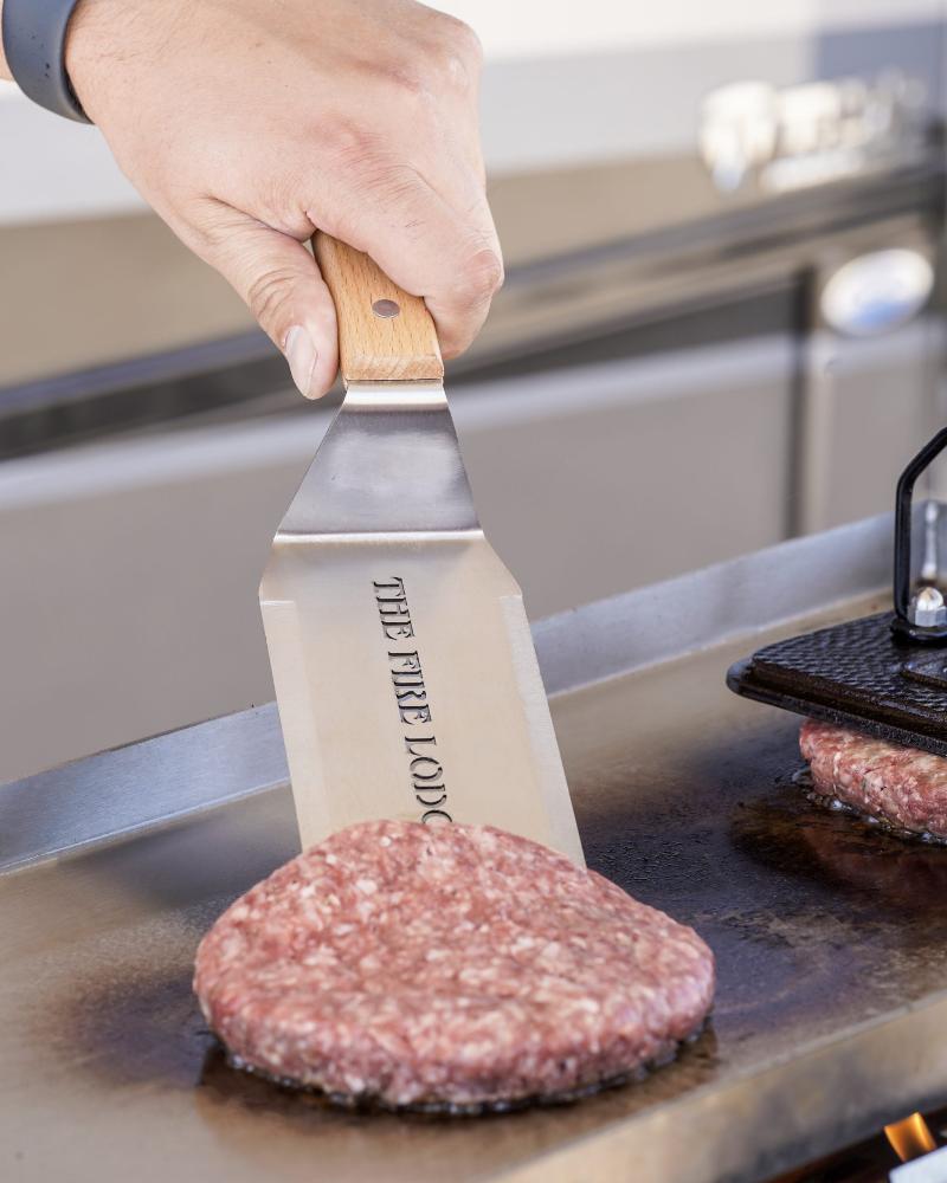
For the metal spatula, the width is 75 mm.
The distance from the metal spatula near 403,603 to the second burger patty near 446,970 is 134 mm.
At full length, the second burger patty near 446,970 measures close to 133 mm.
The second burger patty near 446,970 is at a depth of 647 mm.
